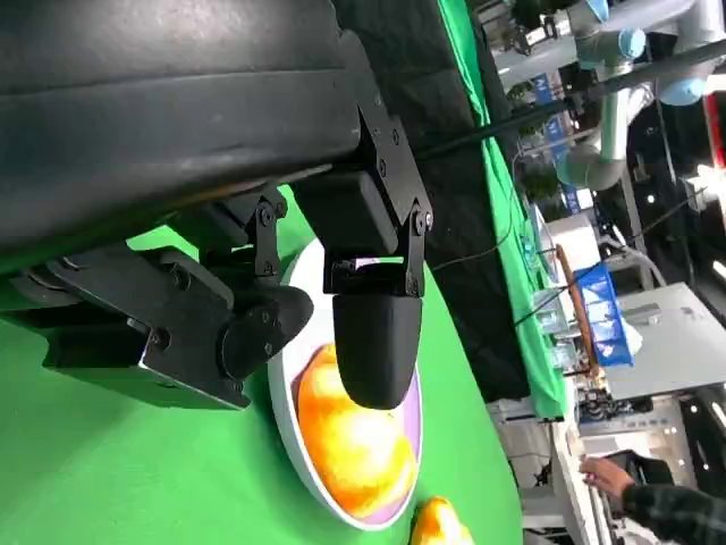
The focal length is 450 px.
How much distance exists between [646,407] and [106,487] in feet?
20.11

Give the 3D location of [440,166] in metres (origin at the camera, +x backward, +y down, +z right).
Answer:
(-0.878, -0.213, 0.140)

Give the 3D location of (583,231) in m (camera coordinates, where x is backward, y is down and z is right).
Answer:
(-2.064, -0.201, 0.994)

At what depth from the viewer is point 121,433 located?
0.16 metres

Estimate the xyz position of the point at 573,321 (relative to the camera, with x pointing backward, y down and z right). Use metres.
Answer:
(-1.038, 0.112, 0.476)

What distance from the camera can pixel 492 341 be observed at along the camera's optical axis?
1.01 m

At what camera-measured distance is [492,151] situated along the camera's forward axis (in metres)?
0.91

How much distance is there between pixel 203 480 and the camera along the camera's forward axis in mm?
190

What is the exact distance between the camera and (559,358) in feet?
3.41

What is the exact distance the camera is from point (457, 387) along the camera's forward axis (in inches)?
22.70

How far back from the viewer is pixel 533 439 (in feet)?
9.49

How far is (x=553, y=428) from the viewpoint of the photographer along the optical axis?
1.16 meters

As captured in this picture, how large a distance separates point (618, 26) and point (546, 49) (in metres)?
0.20

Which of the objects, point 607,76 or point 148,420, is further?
point 607,76

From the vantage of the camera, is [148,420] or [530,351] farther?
[530,351]

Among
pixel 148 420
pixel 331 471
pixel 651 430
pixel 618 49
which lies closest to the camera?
pixel 148 420

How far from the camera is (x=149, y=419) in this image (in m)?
0.17

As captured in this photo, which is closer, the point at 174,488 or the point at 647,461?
the point at 174,488

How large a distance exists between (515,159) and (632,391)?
28.61 inches

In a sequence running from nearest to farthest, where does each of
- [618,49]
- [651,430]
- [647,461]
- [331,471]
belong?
[331,471], [618,49], [647,461], [651,430]

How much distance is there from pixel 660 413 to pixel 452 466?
18.941 ft

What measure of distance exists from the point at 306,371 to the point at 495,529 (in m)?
0.44

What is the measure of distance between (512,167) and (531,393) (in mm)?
578
